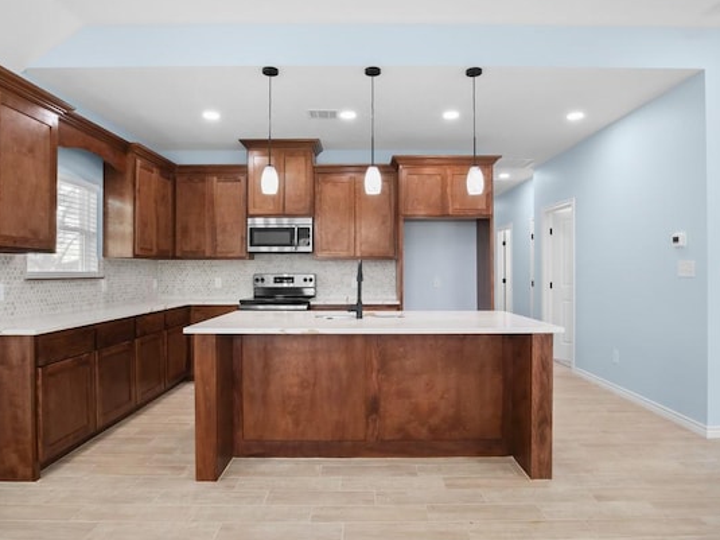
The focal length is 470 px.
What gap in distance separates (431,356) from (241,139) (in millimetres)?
3339

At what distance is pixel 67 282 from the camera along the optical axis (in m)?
3.90

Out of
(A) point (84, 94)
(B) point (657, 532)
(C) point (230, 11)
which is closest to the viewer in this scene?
(B) point (657, 532)

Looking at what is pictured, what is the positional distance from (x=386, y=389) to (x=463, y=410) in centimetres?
51

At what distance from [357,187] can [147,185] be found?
2161 mm

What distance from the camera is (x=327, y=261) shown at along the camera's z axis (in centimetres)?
560

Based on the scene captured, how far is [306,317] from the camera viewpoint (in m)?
3.26

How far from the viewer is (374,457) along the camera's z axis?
2.98m

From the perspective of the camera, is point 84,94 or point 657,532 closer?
point 657,532

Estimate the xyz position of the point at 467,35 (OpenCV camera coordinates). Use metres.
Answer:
(0.76, -1.65, 3.27)

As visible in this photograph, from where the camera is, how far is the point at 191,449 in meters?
3.17

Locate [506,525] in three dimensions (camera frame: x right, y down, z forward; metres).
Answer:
(0.69, 1.21, 2.21)

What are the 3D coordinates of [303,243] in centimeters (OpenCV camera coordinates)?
(-62, -30, 516)

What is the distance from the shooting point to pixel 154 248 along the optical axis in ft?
15.8

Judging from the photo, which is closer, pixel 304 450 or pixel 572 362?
pixel 304 450

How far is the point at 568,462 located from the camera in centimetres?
291

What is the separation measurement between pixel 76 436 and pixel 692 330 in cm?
442

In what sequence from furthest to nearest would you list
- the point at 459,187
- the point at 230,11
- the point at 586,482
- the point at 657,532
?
1. the point at 459,187
2. the point at 230,11
3. the point at 586,482
4. the point at 657,532

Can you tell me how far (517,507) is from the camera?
2.37 metres

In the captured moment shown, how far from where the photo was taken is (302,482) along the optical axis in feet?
8.74

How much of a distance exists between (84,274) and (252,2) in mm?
2737

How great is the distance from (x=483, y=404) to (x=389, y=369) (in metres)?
0.64

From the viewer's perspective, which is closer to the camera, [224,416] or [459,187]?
[224,416]
